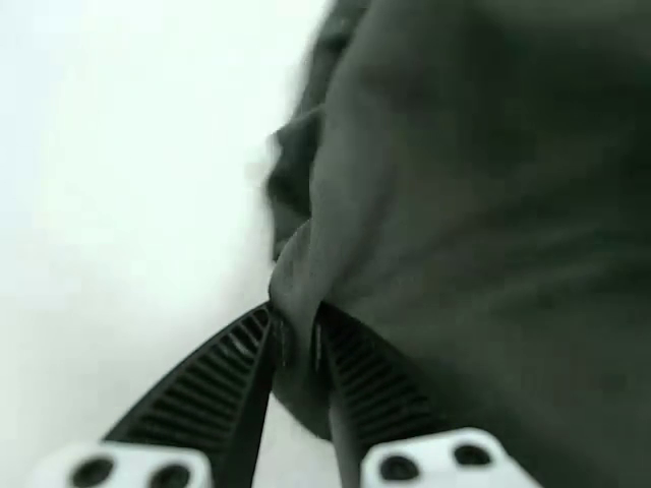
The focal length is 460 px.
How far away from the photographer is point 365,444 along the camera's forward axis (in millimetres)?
78

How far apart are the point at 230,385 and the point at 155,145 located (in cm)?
10.7

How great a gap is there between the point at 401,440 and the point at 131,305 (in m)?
0.127

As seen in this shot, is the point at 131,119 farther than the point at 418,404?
Yes

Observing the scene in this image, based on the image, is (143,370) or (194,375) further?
(143,370)

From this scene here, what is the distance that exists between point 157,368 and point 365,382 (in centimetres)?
10.6

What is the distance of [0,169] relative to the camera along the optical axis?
0.580 feet

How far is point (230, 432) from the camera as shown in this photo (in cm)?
8.3

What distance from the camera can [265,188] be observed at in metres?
0.162

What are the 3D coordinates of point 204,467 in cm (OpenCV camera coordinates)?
(-1.9, 3.5, 7.1)

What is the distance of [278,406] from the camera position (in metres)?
0.165

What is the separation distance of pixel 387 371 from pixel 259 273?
78 millimetres

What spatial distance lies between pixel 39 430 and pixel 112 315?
0.057 m

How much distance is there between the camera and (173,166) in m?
0.167

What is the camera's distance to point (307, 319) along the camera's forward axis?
12.2 cm

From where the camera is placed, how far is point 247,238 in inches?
6.46

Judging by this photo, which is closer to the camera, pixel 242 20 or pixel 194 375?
pixel 194 375

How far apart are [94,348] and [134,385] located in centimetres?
2.1

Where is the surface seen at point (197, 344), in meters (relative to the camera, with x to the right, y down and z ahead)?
(-0.047, 0.037, 0.168)

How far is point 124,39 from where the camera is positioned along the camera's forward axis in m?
0.166

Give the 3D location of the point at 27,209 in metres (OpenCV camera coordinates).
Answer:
(-0.114, -0.013, 0.176)
